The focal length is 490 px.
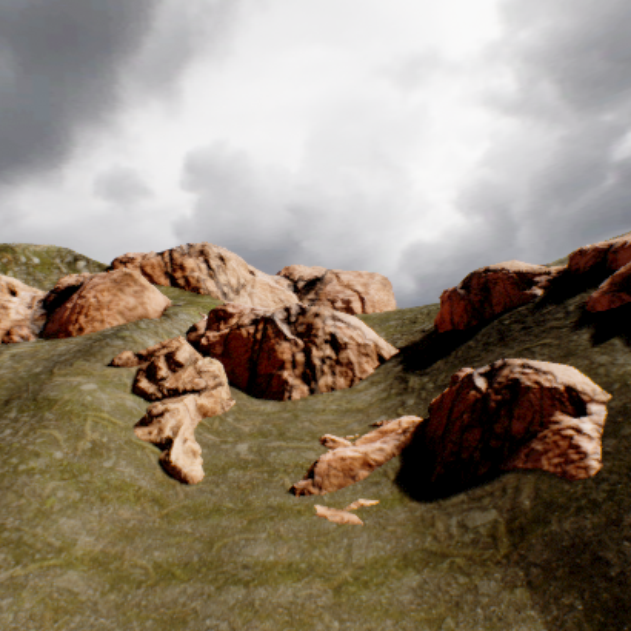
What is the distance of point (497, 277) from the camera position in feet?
94.1

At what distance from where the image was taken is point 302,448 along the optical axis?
838 inches

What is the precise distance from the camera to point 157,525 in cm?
1610

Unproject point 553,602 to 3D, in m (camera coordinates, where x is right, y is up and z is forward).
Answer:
(4.60, -5.60, 10.60)

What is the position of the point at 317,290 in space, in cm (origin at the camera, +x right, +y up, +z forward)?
(4, 358, 6745)

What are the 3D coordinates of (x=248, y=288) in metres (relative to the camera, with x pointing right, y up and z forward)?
(-8.69, 3.49, 61.72)

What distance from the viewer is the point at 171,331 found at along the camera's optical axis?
3563 cm

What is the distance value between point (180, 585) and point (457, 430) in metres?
9.43

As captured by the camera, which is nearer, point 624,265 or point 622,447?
point 622,447

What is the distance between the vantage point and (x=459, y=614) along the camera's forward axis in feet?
36.4

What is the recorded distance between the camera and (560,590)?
422 inches

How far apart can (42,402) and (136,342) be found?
942cm

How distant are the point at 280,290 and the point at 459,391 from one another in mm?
45982

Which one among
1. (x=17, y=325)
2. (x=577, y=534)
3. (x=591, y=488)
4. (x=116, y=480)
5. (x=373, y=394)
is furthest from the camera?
(x=17, y=325)

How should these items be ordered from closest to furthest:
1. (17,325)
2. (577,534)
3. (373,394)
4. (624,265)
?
(577,534), (624,265), (373,394), (17,325)

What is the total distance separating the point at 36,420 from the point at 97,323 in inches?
568

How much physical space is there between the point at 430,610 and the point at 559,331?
1346 centimetres

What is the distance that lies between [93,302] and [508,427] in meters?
29.6

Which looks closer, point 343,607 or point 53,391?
point 343,607

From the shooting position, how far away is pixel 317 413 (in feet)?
84.0

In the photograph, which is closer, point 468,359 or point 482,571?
point 482,571

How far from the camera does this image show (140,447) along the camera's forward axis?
66.2 feet

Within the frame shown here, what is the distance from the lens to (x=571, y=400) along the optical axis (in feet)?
50.9
